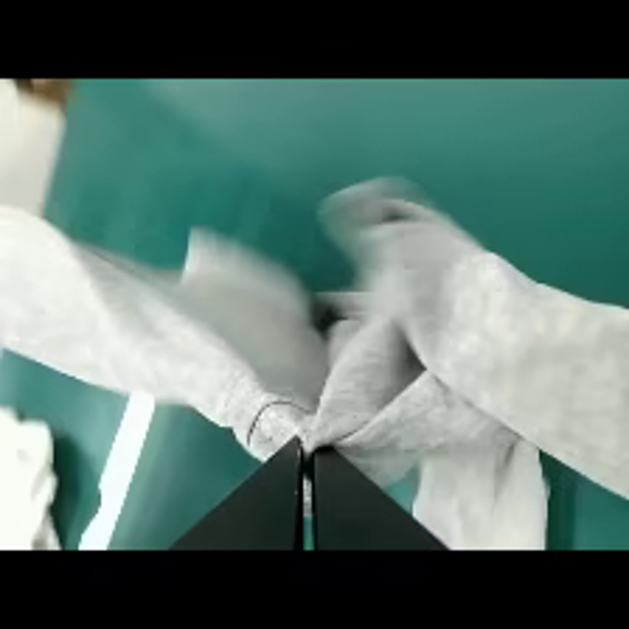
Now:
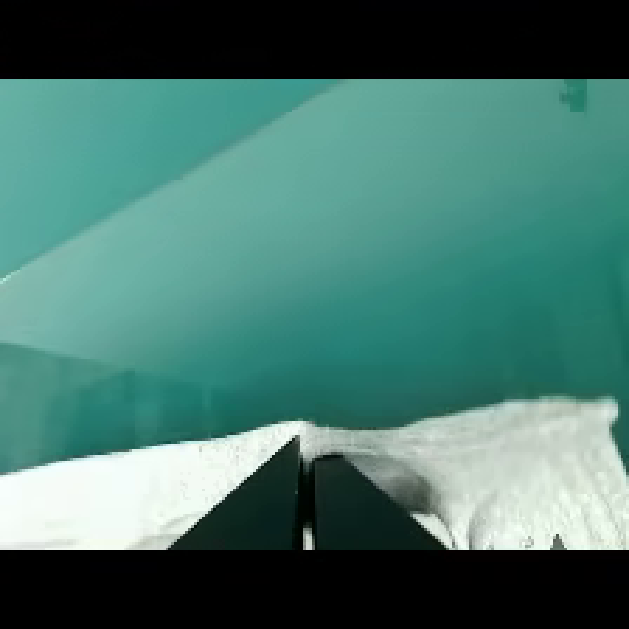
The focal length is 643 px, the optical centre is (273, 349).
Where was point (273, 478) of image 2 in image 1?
on the gripper
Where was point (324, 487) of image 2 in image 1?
on the gripper
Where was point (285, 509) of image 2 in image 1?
on the gripper
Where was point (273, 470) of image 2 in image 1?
on the gripper
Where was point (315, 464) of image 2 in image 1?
on the gripper
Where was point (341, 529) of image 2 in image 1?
on the gripper
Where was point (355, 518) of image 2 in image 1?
on the gripper
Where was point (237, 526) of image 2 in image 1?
on the gripper
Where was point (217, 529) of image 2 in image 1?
on the gripper
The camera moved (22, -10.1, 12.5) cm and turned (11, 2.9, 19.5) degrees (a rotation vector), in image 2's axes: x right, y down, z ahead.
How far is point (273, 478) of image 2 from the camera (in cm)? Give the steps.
Same point in image 1: it moves with the camera, so can't triangulate
Estimated depth ≈ 13.6 cm
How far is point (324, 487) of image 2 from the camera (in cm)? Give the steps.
Same point in image 1: it moves with the camera, so can't triangulate
Estimated depth ≈ 13.3 cm
